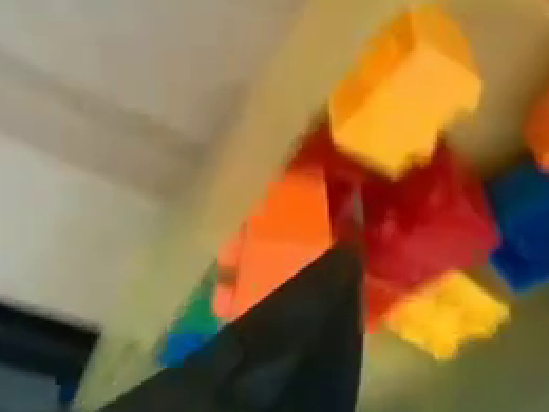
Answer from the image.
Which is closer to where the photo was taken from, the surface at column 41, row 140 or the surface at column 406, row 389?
the surface at column 41, row 140
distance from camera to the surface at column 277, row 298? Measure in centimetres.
8.3 cm
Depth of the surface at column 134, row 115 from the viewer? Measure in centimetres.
19.5 cm
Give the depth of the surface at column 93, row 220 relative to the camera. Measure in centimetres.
22.2 cm
